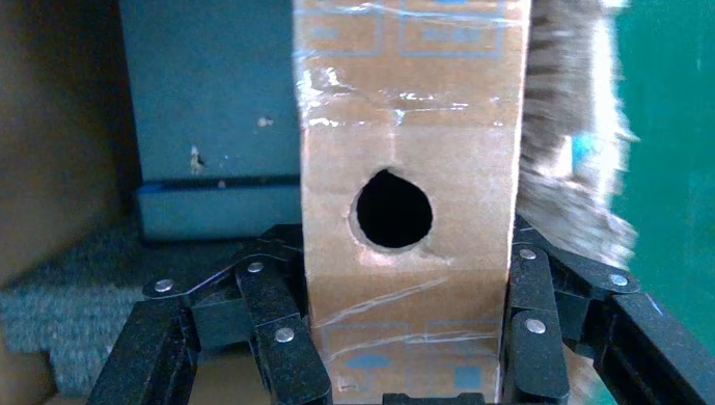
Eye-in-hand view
1. Let me know the depth of the point at 499,19. Answer in cm. Format: JSON
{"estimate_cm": 8.9}
2. Judging from the image, how far is the point at 279,205 from the point at 499,19 (cm)? Format: JSON
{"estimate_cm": 31.2}
3. Checking: how far is the point at 73,233 from my camera right now (cm)? Format: JSON
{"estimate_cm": 37.0}
4. What's the extra depth of the point at 684,87 beyond the point at 327,71 (cm)? Format: JSON
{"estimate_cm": 21.4}
5. If you stretched a string from the point at 73,233 straight to the point at 237,12, how long would it be (cm)? Format: JSON
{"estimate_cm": 22.1}
6. Estimate the camera's range to the point at 495,89. Answer in cm. Format: JSON
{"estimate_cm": 9.3}
7. Tell me how far into the scene the point at 279,205 sits, measured from the camera. Answer in cm. Format: JSON
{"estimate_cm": 38.4}
8. What's the depth to the point at 237,12 (cm)? Format: JSON
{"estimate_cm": 37.3}
